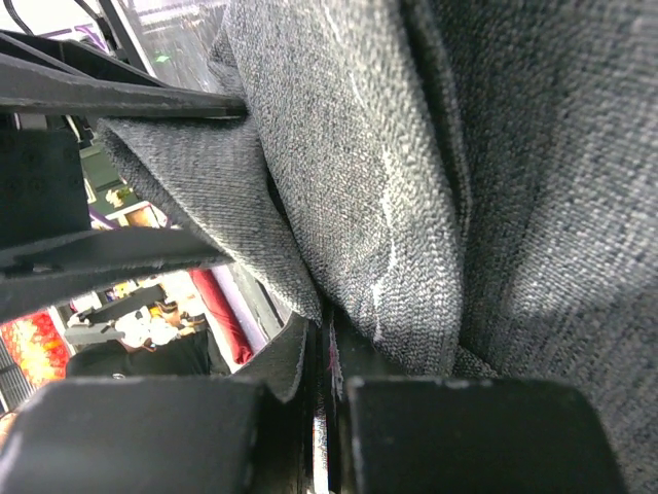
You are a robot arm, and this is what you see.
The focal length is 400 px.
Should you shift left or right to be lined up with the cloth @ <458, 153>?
right
